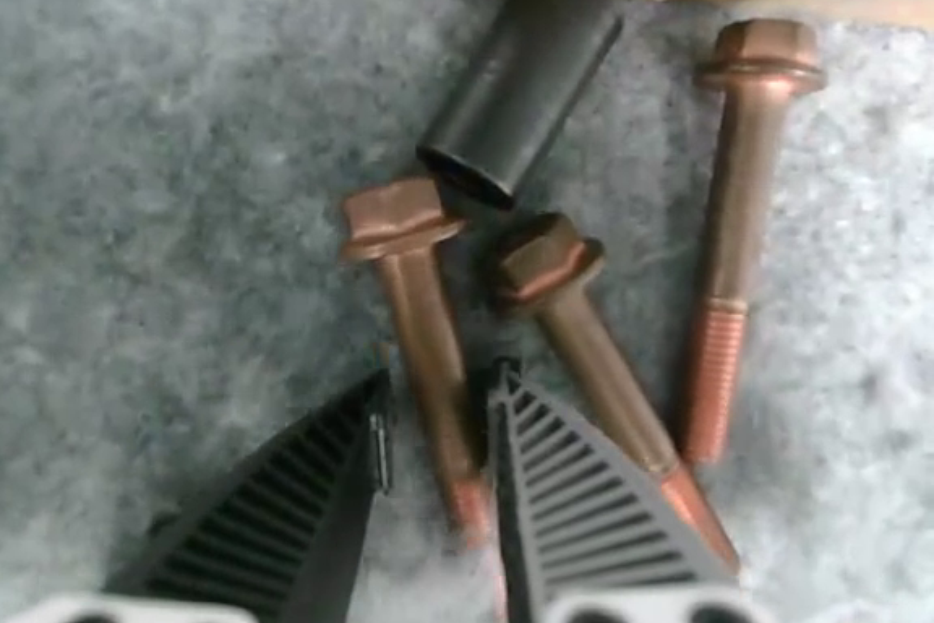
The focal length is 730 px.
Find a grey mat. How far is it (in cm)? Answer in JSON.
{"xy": [91, 192], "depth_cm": 10.7}
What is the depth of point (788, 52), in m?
0.115
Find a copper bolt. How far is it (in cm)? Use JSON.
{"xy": [419, 305], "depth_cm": 11.0}
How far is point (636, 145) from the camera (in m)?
0.125
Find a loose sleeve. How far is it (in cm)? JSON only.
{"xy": [521, 81], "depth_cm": 10.6}
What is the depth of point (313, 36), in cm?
11.3
